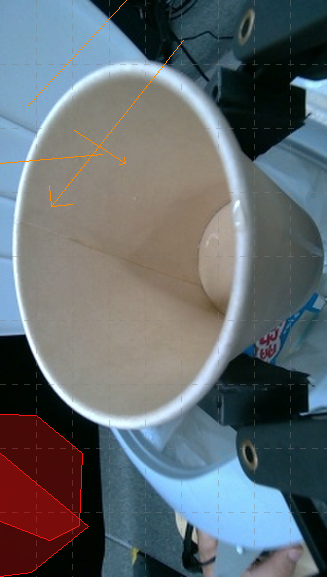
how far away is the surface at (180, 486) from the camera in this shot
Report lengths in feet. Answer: The camera is 0.5 ft from the surface at (180, 486).
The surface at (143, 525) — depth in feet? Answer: The camera is 4.6 ft from the surface at (143, 525).
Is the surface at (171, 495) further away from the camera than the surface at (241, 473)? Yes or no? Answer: Yes
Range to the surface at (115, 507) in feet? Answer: Close to 5.1 ft.
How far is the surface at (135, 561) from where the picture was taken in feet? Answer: Depth: 4.6 ft.
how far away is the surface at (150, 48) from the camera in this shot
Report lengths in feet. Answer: I'd say 4.6 ft.
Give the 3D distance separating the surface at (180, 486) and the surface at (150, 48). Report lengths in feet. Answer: They're about 5.8 ft apart.
